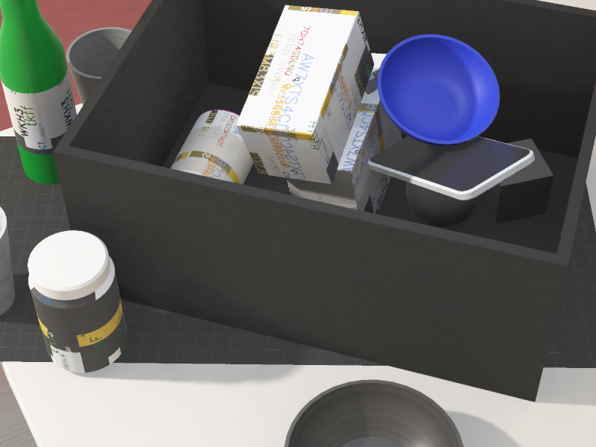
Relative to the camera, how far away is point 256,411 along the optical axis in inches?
37.94

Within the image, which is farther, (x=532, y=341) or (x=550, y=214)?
(x=550, y=214)

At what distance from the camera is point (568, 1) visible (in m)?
1.327

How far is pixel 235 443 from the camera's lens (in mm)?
944

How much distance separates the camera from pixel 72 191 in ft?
3.133

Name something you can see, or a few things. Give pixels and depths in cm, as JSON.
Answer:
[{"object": "bowl", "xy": [438, 89], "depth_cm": 103.8}, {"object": "phone", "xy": [453, 165], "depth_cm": 96.9}]

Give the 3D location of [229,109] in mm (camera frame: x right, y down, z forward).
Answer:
(-70, -116, 1206)

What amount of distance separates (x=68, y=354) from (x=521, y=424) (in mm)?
370

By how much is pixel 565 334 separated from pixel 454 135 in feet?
0.638

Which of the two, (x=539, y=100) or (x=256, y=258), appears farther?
(x=539, y=100)

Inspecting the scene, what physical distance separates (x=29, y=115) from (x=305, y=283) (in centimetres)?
31.5

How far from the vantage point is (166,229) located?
95.3 centimetres

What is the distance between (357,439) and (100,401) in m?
0.212

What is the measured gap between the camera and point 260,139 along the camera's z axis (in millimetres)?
970

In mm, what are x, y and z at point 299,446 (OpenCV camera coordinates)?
(1, 171, 913)

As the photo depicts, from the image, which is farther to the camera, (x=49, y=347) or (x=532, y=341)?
(x=49, y=347)

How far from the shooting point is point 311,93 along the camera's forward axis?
0.960 m

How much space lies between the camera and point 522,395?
0.965 metres
